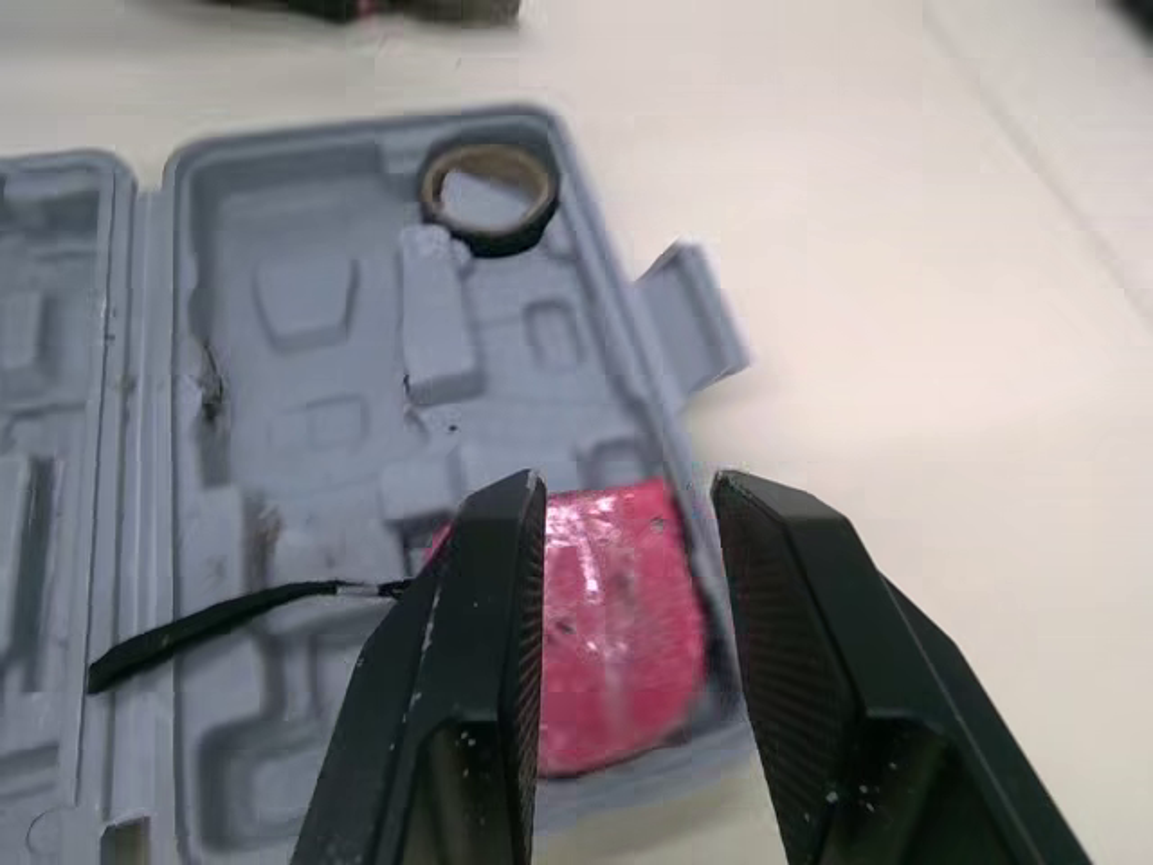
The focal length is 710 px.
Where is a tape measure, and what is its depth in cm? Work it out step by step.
Pixel: (613, 613)
Edge pixels: (621, 761), (628, 485)
Size in the image = √((628 − 621)² + (761 − 485)²) = 276 px
Actual size ≈ 5.8 cm
Distance = focal length × actual size / size in the image = 710 × 5.8 / 276 = 14.9 cm
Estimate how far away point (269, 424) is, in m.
0.184
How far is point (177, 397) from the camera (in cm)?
17.0
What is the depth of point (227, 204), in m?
0.216
